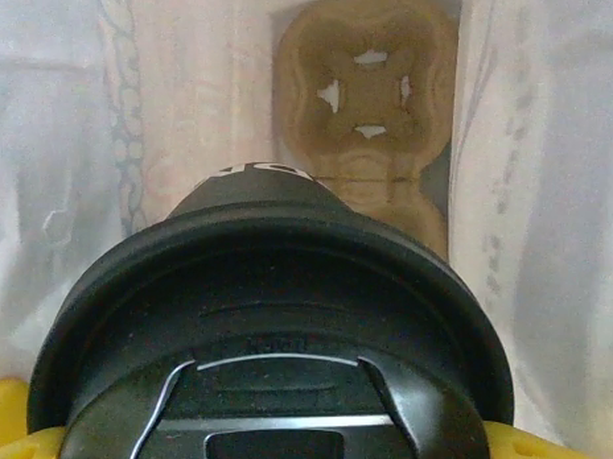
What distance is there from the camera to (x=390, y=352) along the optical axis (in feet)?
0.23

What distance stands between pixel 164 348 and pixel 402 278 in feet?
0.13

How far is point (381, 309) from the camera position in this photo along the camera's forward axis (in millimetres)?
79

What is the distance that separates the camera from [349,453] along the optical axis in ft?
0.24

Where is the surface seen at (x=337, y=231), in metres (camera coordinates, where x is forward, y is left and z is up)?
(0.082, -0.005, 0.000)

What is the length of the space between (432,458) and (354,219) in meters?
0.04

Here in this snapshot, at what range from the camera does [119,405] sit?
0.07 meters

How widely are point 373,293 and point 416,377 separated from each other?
0.01 m

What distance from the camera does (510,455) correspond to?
7.9 centimetres

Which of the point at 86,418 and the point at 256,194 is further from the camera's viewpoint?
the point at 256,194

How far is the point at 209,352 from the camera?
0.224 ft

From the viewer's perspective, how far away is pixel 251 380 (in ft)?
0.23

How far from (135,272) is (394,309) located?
4.1cm

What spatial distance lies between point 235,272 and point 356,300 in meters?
0.02

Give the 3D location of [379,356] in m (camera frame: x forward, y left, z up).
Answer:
(0.071, -0.010, -0.018)

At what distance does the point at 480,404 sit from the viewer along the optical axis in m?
0.10

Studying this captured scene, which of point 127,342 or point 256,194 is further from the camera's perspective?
point 256,194

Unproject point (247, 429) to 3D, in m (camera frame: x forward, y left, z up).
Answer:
(0.072, 0.008, -0.029)

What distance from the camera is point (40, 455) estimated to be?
0.249ft

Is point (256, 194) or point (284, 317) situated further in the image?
point (256, 194)

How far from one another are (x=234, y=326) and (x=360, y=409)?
22 millimetres
